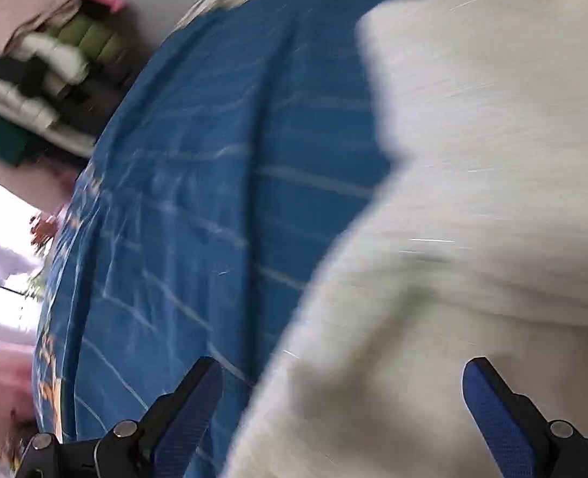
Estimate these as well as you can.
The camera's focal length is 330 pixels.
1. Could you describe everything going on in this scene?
A pale, off-white piece of fabric lies blurred in the foreground on a blue cover marked with thin light lines. Two dark gripper fingers reach in from the bottom edge. In the upper left corner there is a jumble of out-of-focus items in dark, white and green tones.
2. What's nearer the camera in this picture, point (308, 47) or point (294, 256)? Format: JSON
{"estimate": "point (294, 256)"}
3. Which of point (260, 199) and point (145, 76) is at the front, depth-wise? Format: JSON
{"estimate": "point (260, 199)"}
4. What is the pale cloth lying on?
A blue cover with light lines
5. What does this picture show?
It shows a close, blurry view of a whitish cloth on a blue patterned cover, with two dark gripper tips at the bottom.
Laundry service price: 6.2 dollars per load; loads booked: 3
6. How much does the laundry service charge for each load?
It charges 6.2 dollars per load.
